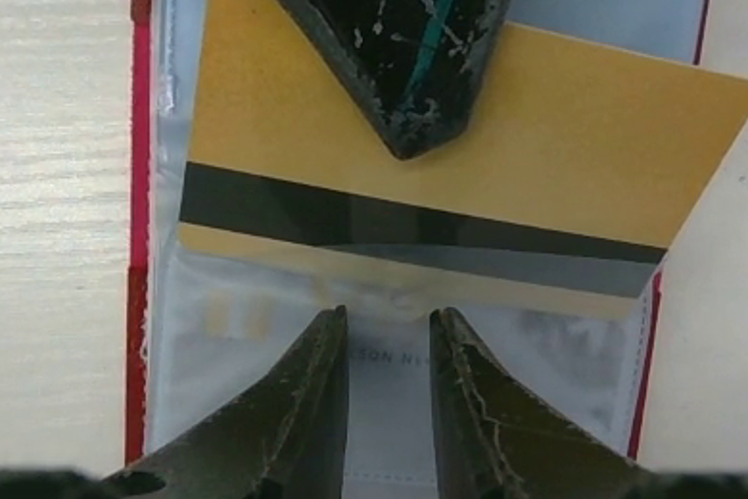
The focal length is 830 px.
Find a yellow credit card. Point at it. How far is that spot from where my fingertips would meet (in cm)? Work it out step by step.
Where the fingertips would meet: pixel (385, 323), depth ~ 15.0 cm
Yellow credit card: pixel (532, 217), depth ~ 13.6 cm
Ahead = object depth - fingertip depth = 13.6 - 15.0 = -1.4 cm
Right of the fingertips ~ 2.4 cm
Down from the fingertips ~ -1.9 cm
Distance = sqrt(ahead**2 + right**2 + down**2) = sqrt((-1.4)**2 + 2.4**2 + (-1.9)**2) = 3.4 cm
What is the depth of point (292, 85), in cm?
12.1
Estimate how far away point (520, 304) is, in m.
0.15
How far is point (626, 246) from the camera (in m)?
0.14
